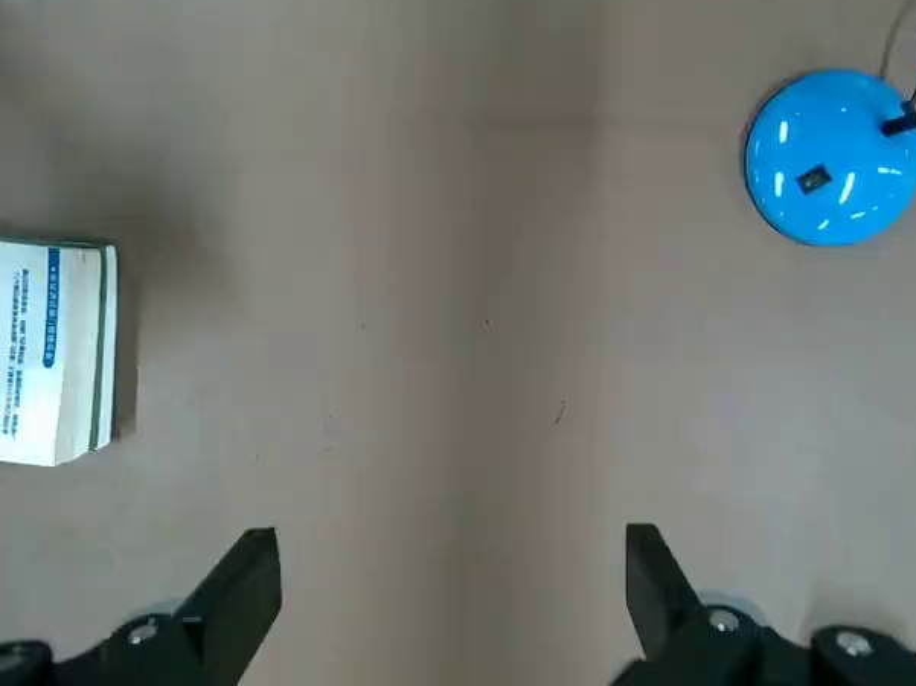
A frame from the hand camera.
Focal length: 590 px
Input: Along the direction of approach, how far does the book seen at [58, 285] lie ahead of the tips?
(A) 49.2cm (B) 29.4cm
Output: B
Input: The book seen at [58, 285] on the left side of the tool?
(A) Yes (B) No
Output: A
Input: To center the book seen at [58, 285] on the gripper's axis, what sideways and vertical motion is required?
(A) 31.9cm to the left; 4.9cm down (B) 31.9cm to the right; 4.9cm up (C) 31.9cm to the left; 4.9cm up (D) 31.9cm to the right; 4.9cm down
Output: C
